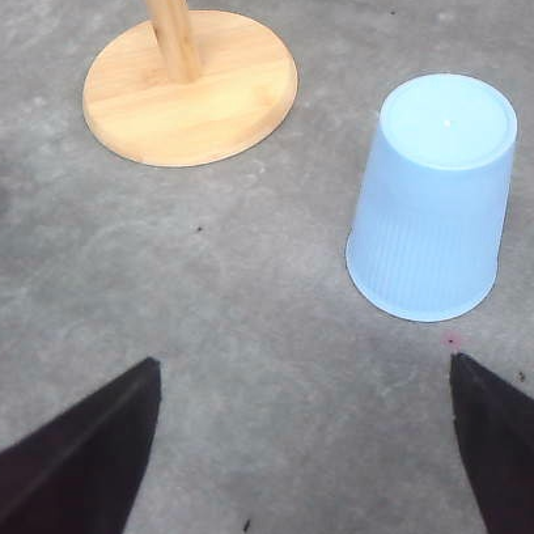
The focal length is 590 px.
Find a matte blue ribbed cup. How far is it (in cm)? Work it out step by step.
Position in the image: (422, 249)
Edge pixels: (411, 320), (452, 74)
Size in the image = √((452 − 411)² + (320 − 74)²) = 249 px
Actual size ≈ 12.6 cm
Depth = focal length × actual size / size in the image = 590 × 12.6 / 249 = 29.9 cm
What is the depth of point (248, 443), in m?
0.282
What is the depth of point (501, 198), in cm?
26.5
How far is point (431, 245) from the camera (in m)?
0.270
